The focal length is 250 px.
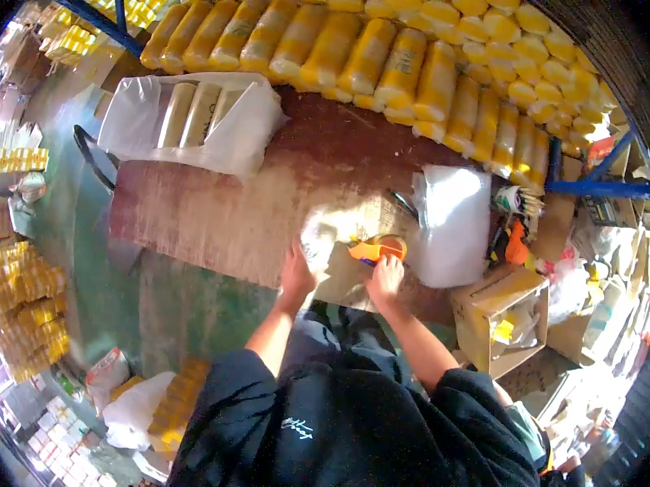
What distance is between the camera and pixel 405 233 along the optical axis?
2.296 feet

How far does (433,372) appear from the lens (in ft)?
1.281

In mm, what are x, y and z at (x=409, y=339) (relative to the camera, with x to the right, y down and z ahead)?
(176, 199, 472)

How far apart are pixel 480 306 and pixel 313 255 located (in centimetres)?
47.2

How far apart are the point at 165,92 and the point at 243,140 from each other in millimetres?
339

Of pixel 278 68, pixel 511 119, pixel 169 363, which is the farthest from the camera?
pixel 169 363

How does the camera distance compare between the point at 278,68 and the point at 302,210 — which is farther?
the point at 302,210

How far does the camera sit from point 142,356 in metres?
1.582

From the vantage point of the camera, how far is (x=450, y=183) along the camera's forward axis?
2.099ft

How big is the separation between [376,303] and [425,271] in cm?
21.6

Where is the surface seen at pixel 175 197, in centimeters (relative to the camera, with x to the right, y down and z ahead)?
(-46.6, -14.4, 67.4)

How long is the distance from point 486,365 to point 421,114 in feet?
2.309

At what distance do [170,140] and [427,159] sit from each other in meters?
0.744

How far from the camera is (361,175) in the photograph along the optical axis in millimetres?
679

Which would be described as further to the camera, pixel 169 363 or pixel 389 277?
pixel 169 363

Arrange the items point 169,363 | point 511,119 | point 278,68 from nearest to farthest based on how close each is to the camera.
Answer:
1. point 278,68
2. point 511,119
3. point 169,363

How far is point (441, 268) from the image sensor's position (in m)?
0.667

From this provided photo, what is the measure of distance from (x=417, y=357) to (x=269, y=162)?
1.996 feet

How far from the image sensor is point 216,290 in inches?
59.02

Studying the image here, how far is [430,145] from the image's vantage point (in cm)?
65.5

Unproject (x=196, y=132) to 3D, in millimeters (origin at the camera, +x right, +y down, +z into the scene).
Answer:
(-348, -305, 569)

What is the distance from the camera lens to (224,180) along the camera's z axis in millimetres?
661
